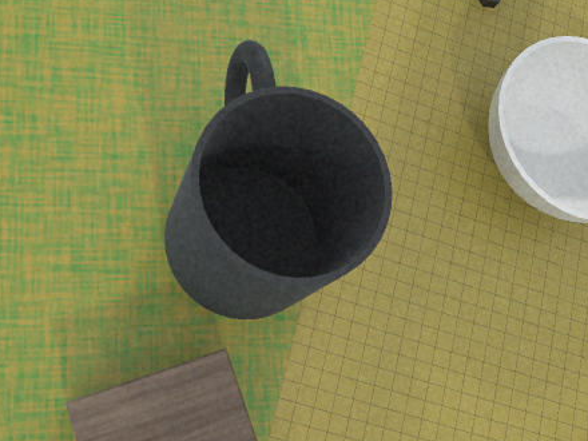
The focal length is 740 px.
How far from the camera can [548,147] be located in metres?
0.42

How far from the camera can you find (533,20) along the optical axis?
44.9 cm

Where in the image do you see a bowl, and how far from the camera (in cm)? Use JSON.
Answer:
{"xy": [579, 131], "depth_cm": 43.1}

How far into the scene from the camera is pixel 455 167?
1.338ft

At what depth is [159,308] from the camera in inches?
13.59

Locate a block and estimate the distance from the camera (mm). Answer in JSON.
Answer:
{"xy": [165, 438], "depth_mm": 298}

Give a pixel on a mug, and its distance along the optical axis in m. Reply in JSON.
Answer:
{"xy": [274, 195], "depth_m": 0.371}

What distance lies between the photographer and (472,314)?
388 mm

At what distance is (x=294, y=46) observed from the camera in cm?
40.1

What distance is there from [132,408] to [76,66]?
17.1cm

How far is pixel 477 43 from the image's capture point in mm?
433

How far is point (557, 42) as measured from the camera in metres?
0.40

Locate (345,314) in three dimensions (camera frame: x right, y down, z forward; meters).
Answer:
(0.025, 0.047, 0.369)

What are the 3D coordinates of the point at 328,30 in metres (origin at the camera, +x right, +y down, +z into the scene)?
(0.018, -0.104, 0.409)
